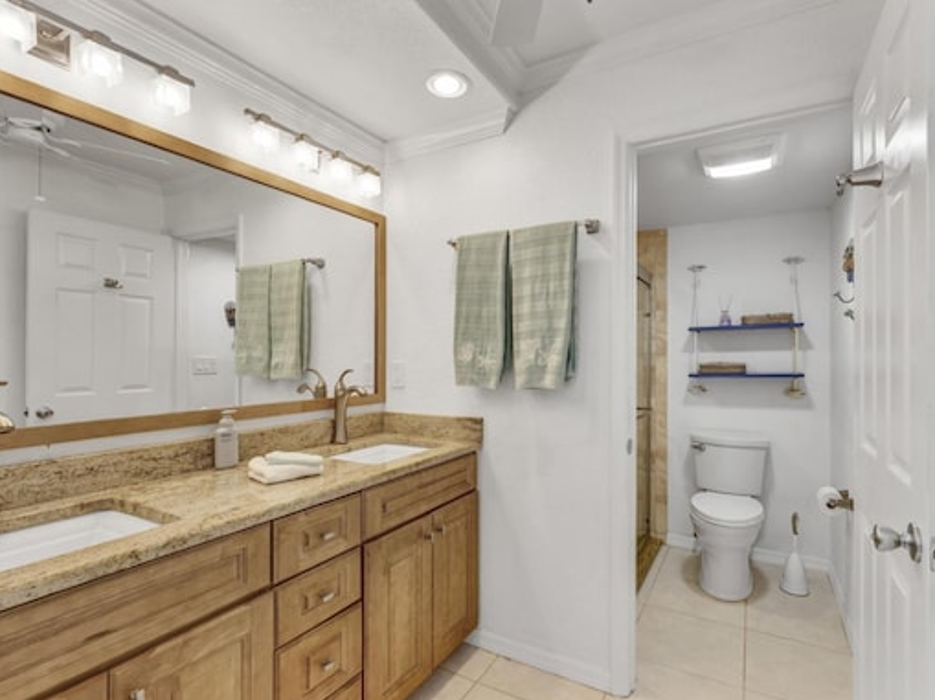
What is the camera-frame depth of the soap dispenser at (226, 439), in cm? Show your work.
Opposite edges: (226, 409), (226, 468)
True size across the line of sight ≈ 17.9 cm
Size in the image = 468 - 409 = 59 px
Focal length ≈ 470 px
Distance = focal length × true size / size in the image = 470 × 17.9 / 59 = 142.6 cm
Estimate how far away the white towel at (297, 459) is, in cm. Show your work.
Opposite edges: (264, 457), (324, 459)
True size across the line of sight ≈ 16.8 cm
Size in the image = √((324 - 264)² + (459 - 457)²) = 60 px
Distance = focal length × true size / size in the image = 470 × 16.8 / 60 = 131.6 cm
